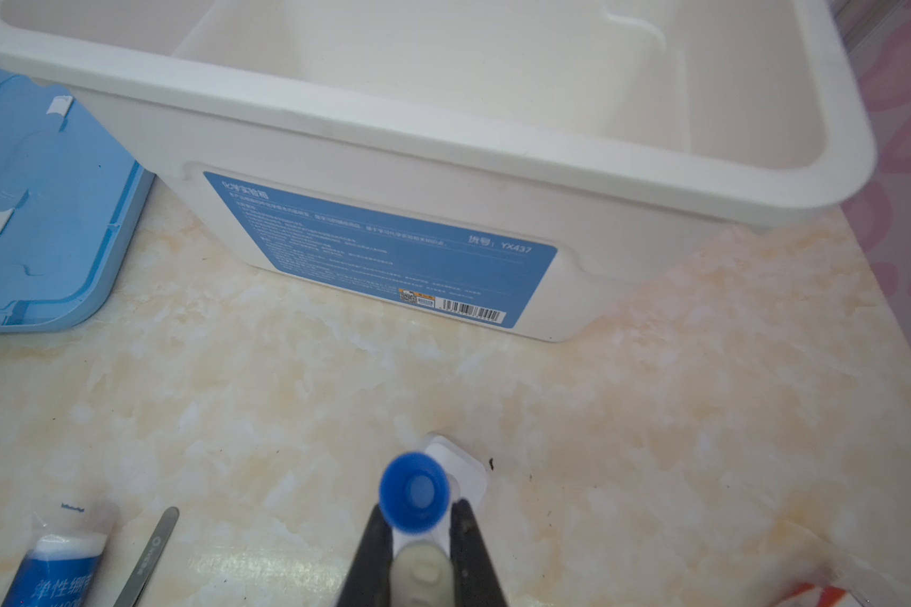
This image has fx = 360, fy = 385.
The width across the blue cap at (415, 492) works out to 16 mm.
By my estimate, the blue cap at (415, 492) is 81 mm from the camera.
Out of the white bin and the blue lid at (28, 189), closest to the camera is the white bin.
